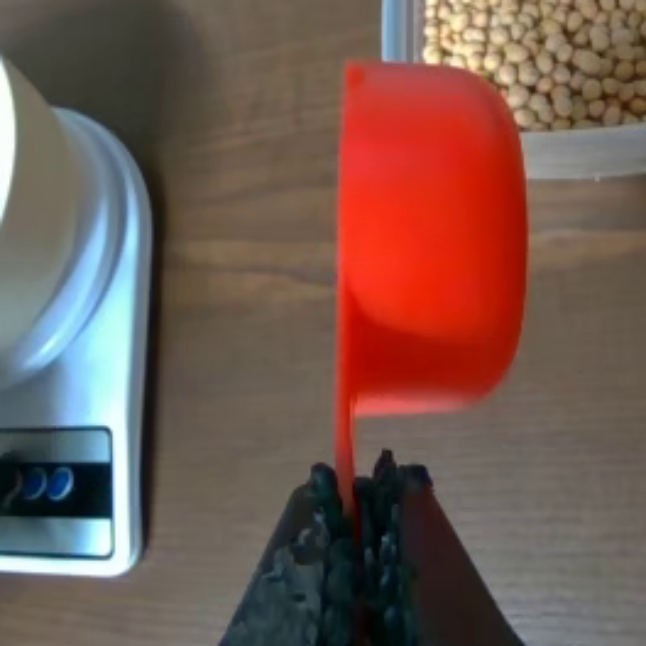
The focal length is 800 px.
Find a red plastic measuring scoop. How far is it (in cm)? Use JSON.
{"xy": [429, 311], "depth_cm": 9.3}
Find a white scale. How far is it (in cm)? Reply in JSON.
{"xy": [47, 407], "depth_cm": 35.5}
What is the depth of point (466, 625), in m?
0.063
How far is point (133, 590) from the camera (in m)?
0.342
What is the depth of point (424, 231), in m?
0.093
